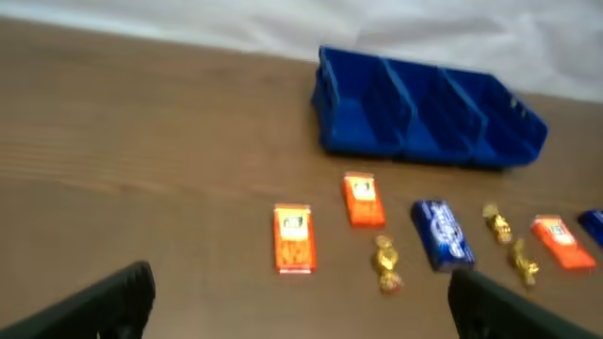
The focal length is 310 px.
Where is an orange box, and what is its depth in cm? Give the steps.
Position in the image: (294, 227)
Opposite edges: (275, 240), (313, 237)
Span in the image = √((313 - 275)² + (240 - 237)²) = 38 px
Real span ≈ 4.8 cm
Distance = focal length × real span / span in the image = 310 × 4.8 / 38 = 39.2 cm
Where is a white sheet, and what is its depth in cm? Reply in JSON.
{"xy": [530, 40], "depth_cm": 80.0}
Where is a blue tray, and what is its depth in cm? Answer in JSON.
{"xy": [400, 90], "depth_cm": 52.7}
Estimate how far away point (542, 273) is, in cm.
40.9
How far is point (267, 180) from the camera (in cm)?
44.0
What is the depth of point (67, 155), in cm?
40.1
